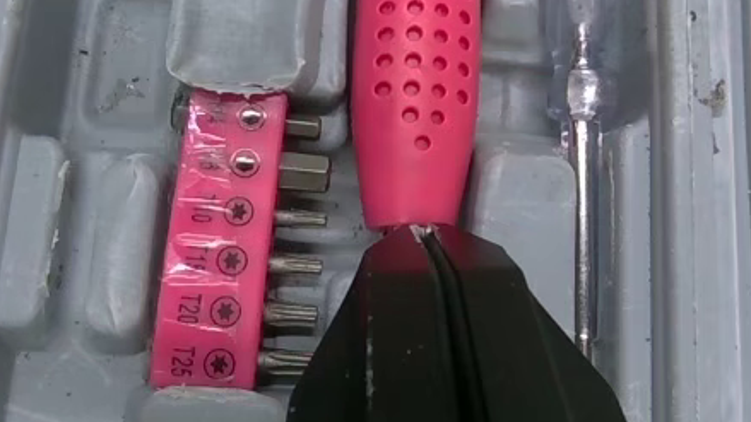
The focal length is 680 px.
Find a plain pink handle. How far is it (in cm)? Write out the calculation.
Position in the image: (416, 55)
Edge pixels: (360, 0), (478, 5)
Apparent size = sqrt((478 - 360)^2 + (5 - 0)^2) = 118 px
Actual size ≈ 1.9 cm
Distance = focal length * actual size / apparent size = 680 * 1.9 / 118 = 10.9 cm
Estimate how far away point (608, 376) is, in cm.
9.8
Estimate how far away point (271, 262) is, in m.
0.101
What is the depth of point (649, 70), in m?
0.099
